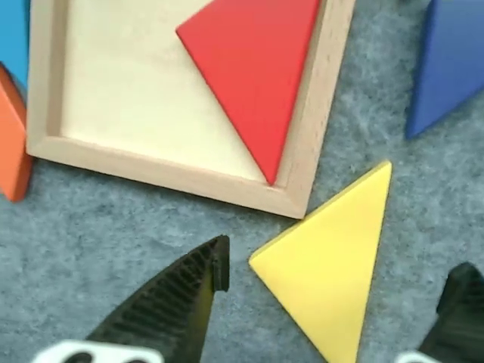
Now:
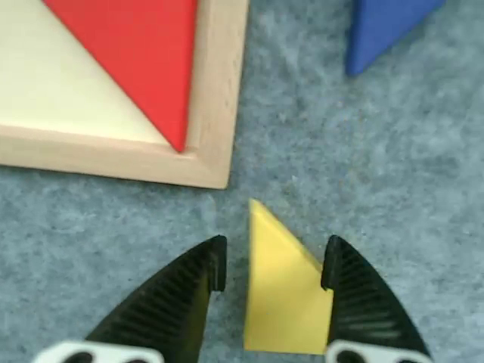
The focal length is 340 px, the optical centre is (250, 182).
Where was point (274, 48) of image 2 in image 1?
[350, 116]
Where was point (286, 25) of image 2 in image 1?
[361, 101]
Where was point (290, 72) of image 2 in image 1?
[362, 135]
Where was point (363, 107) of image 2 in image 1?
[421, 166]
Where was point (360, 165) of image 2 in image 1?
[418, 215]
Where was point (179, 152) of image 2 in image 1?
[271, 185]
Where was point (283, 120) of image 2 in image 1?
[353, 171]
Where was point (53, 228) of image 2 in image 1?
[160, 239]
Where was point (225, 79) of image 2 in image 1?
[313, 133]
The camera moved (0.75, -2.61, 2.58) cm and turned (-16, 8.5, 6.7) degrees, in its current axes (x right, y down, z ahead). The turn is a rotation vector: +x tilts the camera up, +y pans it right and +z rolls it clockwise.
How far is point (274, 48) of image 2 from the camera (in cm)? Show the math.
Match in image 1: (350, 116)
Lens distortion: small
Without the rotation = (350, 116) rotated by (16, -8.5, -6.7) degrees = (290, 3)
Parallax in y = 3 − 48 = -45 px
Pixels from centre = 3 − 182 = -179 px
Depth = (focal length × move down − pixels from centre × move ahead) ÷ parallax = (340 × (-2.61) − (-179) × 2.58) ÷ (-45) = (-887.4 − (-461.82)) ÷ (-45) = -425.58 ÷ (-45) = 9.5 cm
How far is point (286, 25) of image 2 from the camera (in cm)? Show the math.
Match in image 1: (361, 101)
Lens distortion: small
Without the rotation = (361, 101) rotated by (16, -8.5, -6.7) degrees = (300, -15)
Parallax in y = -15 − 25 = -40 px
Pixels from centre = -15 − 182 = -197 px
Depth = (focal length × move down − pixels from centre × move ahead) ÷ parallax = (340 × (-2.61) − (-197) × 2.58) ÷ (-40) = (-887.4 − (-508.26)) ÷ (-40) = -379.14 ÷ (-40) = 9.5 cm
